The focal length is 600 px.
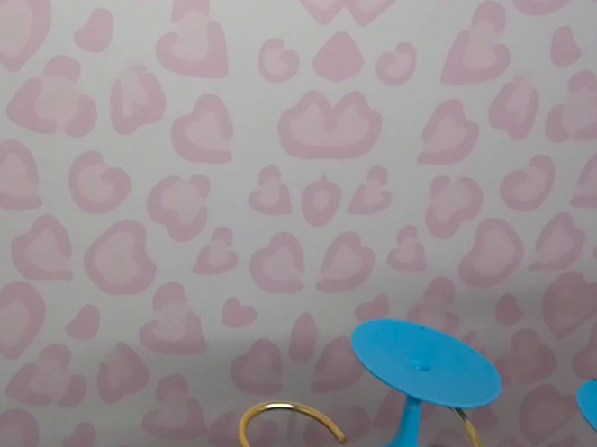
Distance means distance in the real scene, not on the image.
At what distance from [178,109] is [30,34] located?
14.7 cm

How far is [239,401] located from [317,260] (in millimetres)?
164

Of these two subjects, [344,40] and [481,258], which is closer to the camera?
[344,40]

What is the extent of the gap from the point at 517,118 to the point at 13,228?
0.503 metres

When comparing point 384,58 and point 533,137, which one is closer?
point 384,58

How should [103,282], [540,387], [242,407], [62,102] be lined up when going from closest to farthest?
[62,102] < [103,282] < [242,407] < [540,387]

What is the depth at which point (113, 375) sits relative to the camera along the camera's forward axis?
60.6cm

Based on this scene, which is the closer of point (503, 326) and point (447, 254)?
point (447, 254)

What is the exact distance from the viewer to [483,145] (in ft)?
2.224

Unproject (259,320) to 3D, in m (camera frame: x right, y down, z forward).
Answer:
(-0.046, 0.091, 0.650)

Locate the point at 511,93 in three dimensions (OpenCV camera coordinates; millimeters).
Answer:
(196, -123, 669)

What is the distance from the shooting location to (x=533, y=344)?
796 mm

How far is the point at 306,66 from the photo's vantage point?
574 millimetres

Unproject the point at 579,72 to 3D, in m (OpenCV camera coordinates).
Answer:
(0.260, -0.145, 0.689)

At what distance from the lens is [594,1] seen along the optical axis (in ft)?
2.185

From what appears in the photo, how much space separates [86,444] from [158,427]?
76mm

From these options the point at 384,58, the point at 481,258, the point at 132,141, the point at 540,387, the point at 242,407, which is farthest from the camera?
the point at 540,387

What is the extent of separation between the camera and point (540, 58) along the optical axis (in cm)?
66.7

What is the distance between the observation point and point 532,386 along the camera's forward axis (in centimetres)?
81.8

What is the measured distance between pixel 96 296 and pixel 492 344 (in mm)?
441

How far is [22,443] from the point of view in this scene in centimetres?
59.3

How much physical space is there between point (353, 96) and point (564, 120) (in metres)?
0.227

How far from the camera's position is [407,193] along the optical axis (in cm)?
66.4
